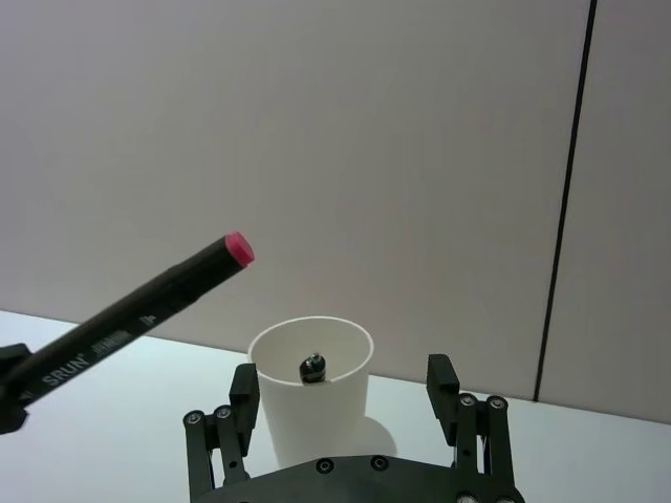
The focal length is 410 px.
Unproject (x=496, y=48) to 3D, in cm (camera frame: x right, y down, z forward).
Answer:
(12.3, -15.4, 31.0)

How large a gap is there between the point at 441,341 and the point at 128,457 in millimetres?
318

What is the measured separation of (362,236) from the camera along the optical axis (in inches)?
15.76

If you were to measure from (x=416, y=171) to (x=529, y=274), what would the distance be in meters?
0.135

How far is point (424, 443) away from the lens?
358mm

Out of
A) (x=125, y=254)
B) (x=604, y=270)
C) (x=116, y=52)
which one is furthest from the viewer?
(x=125, y=254)

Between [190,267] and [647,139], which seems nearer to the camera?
[190,267]

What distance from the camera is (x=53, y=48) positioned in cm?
42.4

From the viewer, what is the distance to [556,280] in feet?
1.178

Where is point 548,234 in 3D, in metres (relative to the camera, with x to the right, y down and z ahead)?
(0.181, -0.015, 0.347)

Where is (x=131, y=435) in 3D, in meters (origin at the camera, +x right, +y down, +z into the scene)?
(-0.198, 0.180, 0.401)

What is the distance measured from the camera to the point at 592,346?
0.369m

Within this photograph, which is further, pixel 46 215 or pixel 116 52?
pixel 46 215

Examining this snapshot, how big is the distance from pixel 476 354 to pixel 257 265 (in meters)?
0.245

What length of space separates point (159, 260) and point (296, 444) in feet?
0.984

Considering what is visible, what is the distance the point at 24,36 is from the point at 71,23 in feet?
0.210

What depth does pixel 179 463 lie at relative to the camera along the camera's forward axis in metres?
0.367

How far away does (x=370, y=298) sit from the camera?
422 millimetres

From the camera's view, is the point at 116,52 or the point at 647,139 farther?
the point at 116,52

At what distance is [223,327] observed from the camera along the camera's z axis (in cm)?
49.9

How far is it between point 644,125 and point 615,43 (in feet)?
0.202

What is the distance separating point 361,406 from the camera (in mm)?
288

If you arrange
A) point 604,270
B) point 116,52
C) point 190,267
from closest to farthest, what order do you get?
point 190,267 → point 604,270 → point 116,52
